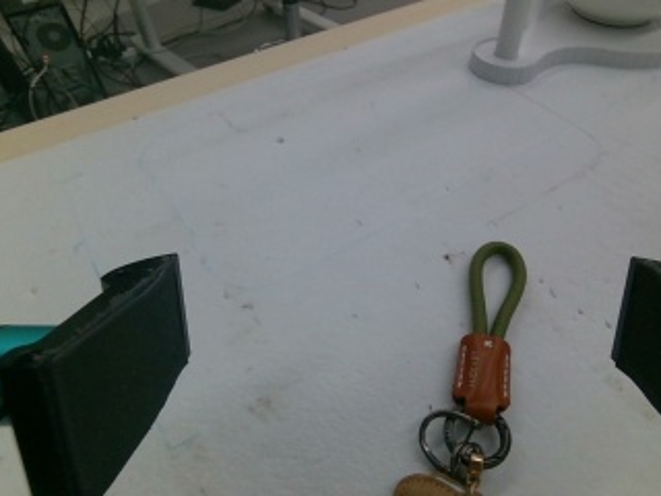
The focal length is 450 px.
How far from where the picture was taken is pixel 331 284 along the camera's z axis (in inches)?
9.71

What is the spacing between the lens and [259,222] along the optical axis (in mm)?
280

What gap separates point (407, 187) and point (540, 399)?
0.152 meters

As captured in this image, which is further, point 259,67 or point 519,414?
point 259,67

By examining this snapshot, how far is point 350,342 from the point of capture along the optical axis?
22.3cm

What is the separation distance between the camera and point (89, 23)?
1.799 metres

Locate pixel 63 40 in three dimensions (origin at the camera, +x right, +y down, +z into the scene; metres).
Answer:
(-0.793, -0.617, 1.370)

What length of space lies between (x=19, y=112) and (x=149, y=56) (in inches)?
20.42

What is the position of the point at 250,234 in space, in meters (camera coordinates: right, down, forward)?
(-0.047, -0.008, 0.273)

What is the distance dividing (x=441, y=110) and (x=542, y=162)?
9.0 centimetres

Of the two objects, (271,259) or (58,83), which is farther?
(58,83)

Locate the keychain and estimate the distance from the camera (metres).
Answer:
[484,350], 0.201 metres

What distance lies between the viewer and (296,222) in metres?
0.278

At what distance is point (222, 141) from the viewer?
1.099 feet

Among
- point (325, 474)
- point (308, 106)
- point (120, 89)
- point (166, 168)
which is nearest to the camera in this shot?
point (325, 474)

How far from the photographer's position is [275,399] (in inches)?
8.12

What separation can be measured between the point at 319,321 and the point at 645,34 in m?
0.407

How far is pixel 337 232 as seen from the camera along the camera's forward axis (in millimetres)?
270
